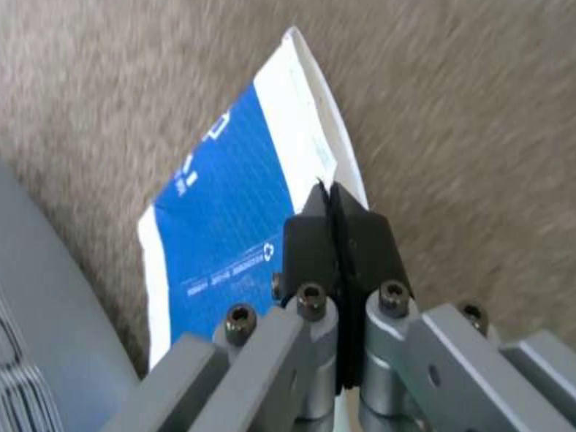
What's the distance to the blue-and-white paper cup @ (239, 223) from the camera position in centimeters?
17.4

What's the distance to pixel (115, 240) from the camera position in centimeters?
22.4

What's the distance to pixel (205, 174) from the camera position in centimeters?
18.1

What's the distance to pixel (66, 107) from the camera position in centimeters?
23.9

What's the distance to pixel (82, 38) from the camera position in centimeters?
22.9

